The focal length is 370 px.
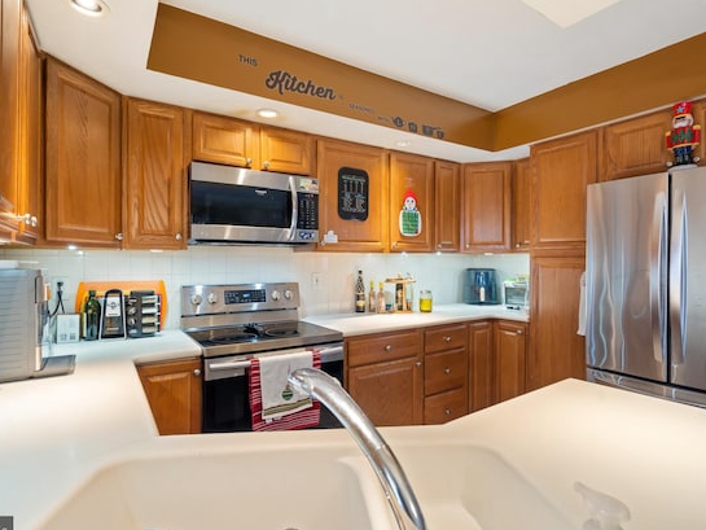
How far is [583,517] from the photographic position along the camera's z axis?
580mm

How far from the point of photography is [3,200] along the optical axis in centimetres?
94

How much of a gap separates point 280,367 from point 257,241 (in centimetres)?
75

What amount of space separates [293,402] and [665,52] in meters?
2.68

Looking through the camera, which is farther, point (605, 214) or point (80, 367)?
point (605, 214)

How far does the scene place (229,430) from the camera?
178cm

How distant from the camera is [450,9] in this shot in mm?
1644

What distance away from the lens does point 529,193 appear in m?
2.89

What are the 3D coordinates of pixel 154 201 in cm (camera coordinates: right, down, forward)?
(-106, -34, 193)

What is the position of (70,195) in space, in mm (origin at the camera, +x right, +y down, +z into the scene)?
(-1254, -310, 1591)

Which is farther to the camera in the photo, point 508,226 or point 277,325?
point 508,226

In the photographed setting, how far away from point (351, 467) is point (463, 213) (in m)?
2.78

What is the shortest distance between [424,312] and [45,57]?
8.98 ft

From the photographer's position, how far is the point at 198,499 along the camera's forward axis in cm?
73

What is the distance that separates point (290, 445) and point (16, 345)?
1.12 meters

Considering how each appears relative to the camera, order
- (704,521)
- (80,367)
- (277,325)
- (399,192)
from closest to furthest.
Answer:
(704,521), (80,367), (277,325), (399,192)

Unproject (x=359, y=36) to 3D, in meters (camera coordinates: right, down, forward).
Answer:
(0.03, -1.13, 1.85)

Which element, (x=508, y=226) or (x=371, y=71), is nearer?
(x=371, y=71)

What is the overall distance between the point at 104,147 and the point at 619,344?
2.87 m

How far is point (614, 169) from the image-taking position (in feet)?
7.40

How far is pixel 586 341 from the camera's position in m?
2.28

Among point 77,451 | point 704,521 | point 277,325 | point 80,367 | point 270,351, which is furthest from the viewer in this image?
point 277,325

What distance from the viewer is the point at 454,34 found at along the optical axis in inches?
72.0
